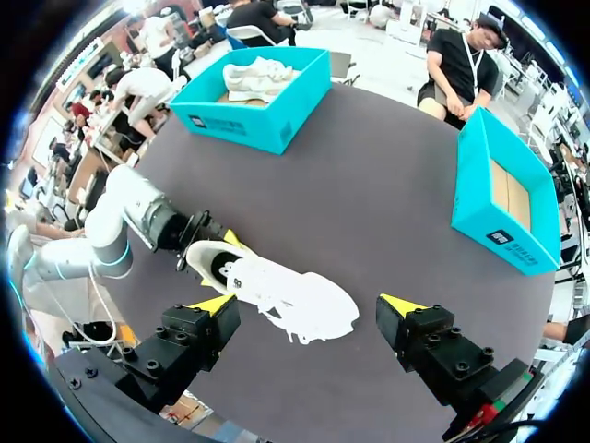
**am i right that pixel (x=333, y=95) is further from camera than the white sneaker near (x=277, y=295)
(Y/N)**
Y

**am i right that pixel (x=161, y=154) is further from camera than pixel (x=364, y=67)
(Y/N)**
N

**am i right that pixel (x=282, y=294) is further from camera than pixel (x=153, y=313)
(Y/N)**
N

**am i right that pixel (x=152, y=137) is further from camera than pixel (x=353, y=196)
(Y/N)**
Y

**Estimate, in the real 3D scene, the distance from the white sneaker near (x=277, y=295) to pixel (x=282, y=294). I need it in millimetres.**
7

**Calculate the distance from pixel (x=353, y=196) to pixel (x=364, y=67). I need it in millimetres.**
2278

